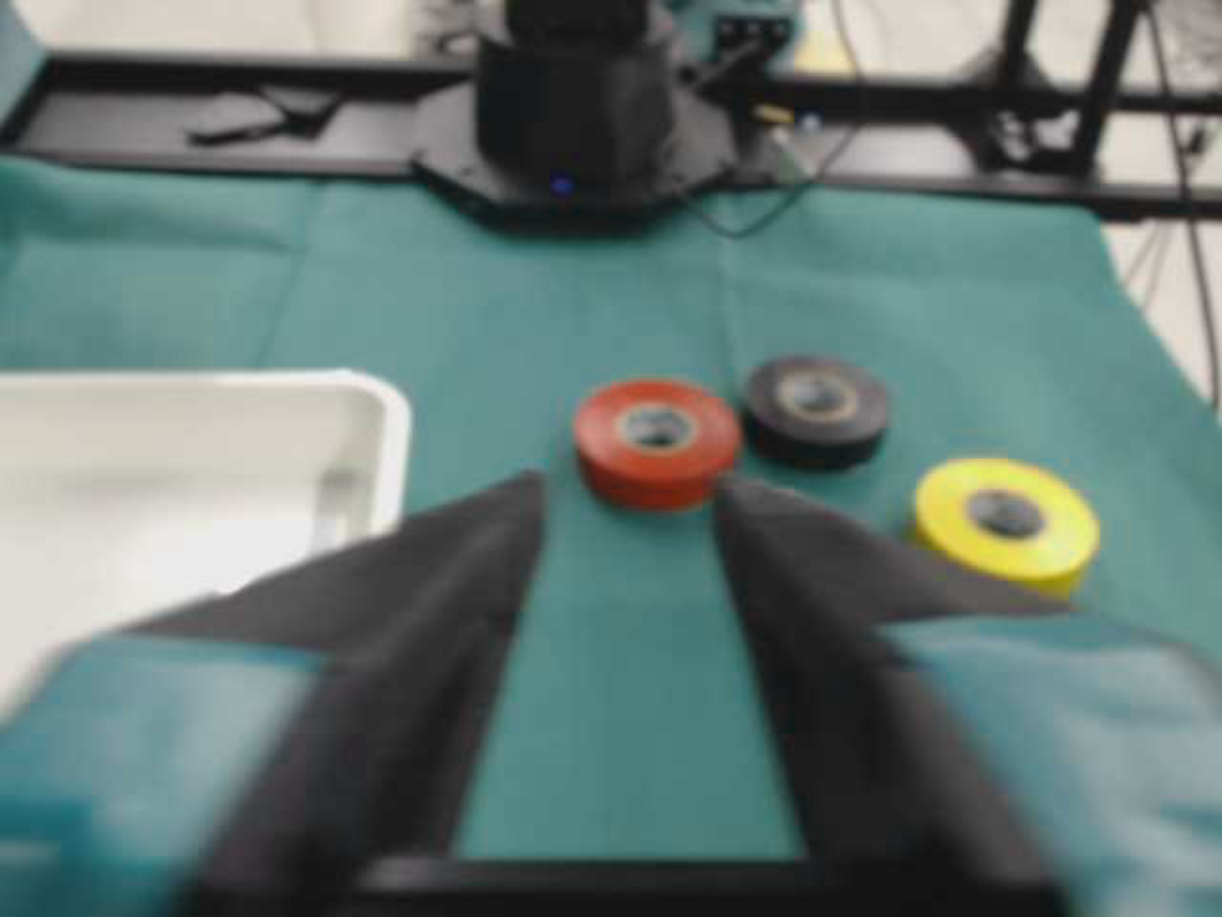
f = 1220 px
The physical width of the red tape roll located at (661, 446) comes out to 7.1 centimeters.
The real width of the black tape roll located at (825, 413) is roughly 6.5 centimeters.
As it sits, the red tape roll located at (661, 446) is 1.6 centimeters tall.
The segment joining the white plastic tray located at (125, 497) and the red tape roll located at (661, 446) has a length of 22.9 centimeters.
